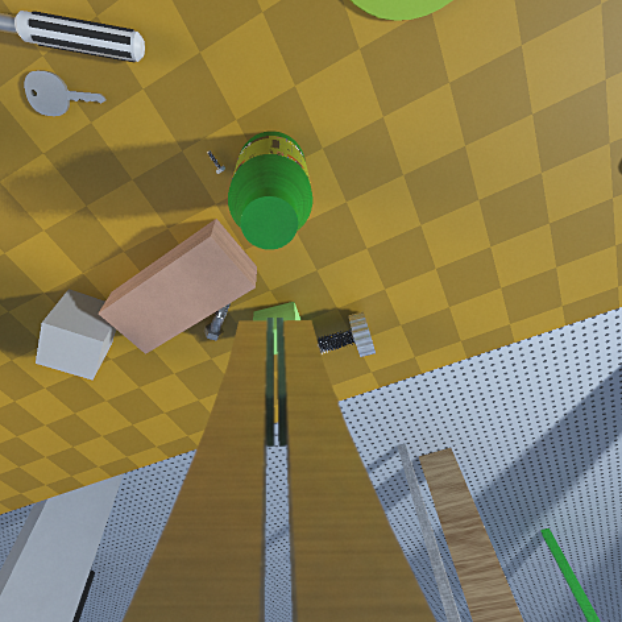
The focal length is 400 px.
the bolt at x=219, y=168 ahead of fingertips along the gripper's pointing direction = 22 centimeters
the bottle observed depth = 20 centimeters
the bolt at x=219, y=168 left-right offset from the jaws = 4 centimeters to the left
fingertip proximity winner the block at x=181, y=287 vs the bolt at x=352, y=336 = the block
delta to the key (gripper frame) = 15 centimeters to the left, then 4 centimeters up, then 22 centimeters forward
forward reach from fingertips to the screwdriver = 20 centimeters
